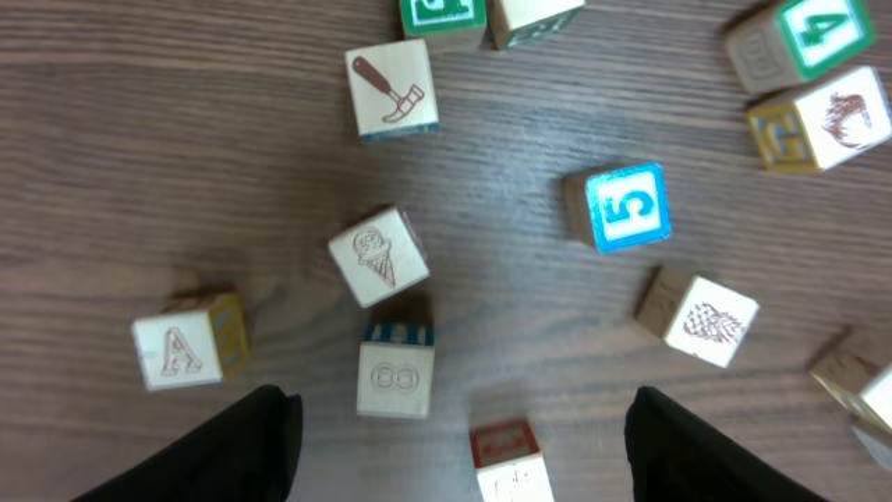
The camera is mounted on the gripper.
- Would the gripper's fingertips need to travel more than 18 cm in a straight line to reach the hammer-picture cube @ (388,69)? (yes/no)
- no
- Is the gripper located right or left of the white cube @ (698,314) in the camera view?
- left
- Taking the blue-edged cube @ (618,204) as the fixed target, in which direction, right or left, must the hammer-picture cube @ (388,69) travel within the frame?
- right
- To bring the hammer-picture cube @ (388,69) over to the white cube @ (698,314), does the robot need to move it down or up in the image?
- down
